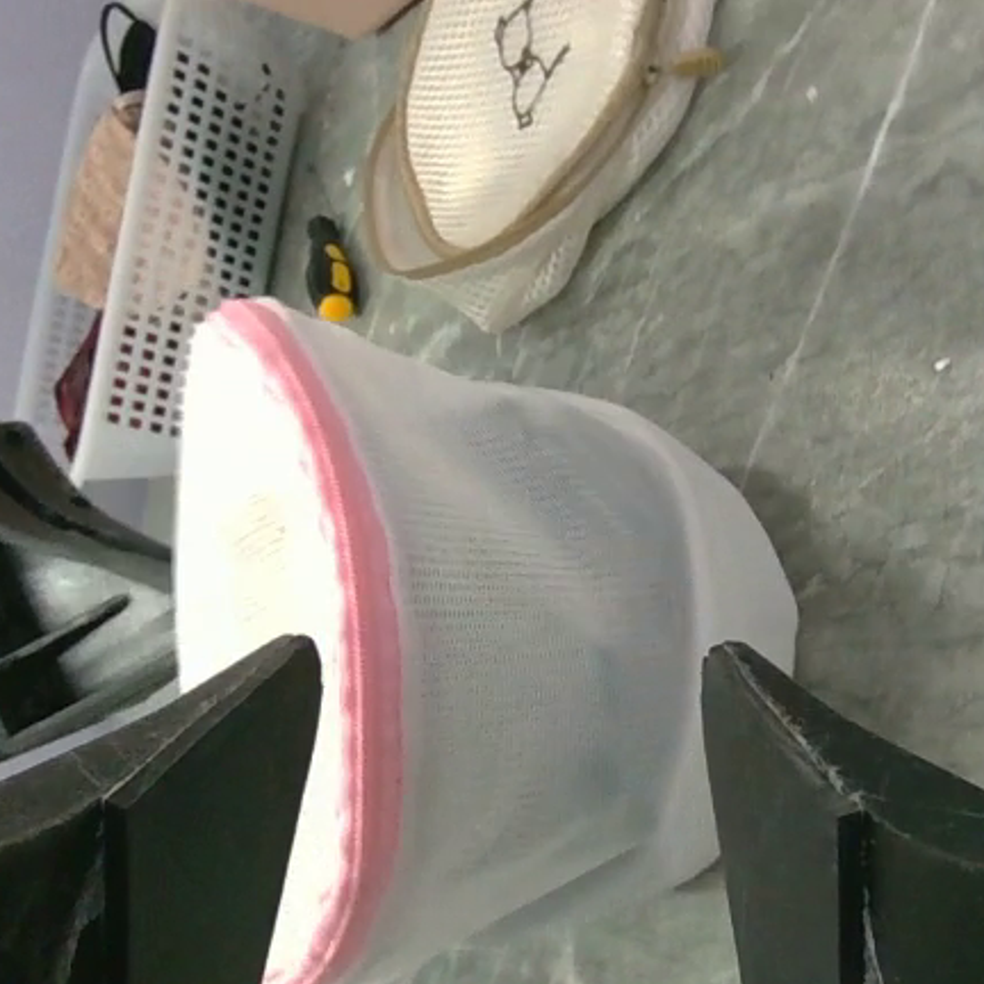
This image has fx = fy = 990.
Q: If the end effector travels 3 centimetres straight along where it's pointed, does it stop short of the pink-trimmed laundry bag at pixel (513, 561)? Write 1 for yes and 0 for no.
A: 1
